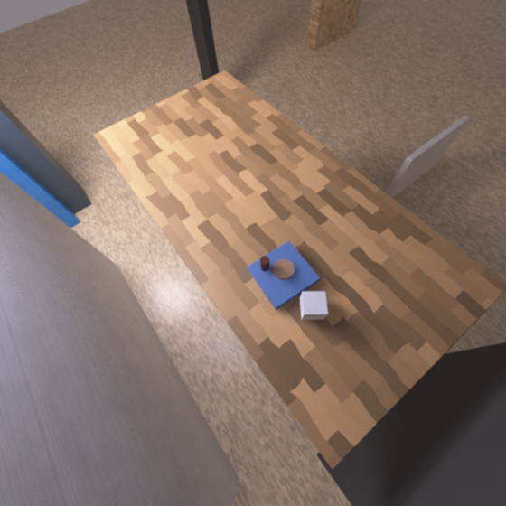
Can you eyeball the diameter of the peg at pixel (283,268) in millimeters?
55
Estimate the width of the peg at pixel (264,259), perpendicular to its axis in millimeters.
23
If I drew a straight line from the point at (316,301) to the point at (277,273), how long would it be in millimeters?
118
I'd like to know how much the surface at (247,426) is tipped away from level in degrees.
0
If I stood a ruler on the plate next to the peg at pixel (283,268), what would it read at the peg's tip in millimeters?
9
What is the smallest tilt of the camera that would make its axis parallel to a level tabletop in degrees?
63
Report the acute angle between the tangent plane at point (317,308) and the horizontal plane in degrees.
0
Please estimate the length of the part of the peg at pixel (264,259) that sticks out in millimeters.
45
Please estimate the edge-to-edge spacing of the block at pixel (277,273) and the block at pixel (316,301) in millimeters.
8
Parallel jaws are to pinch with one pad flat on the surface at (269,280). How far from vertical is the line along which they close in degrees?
1
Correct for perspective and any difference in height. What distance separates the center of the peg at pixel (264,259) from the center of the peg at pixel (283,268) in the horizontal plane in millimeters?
48
